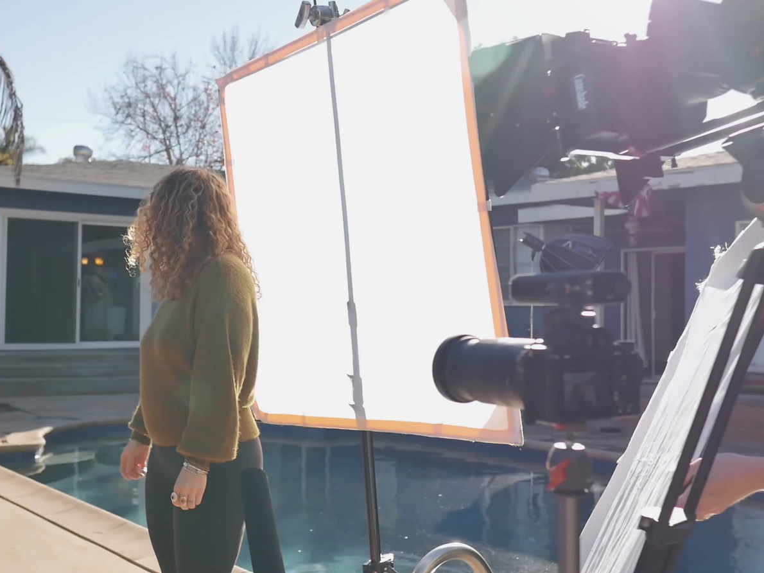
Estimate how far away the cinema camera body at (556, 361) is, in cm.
129.0
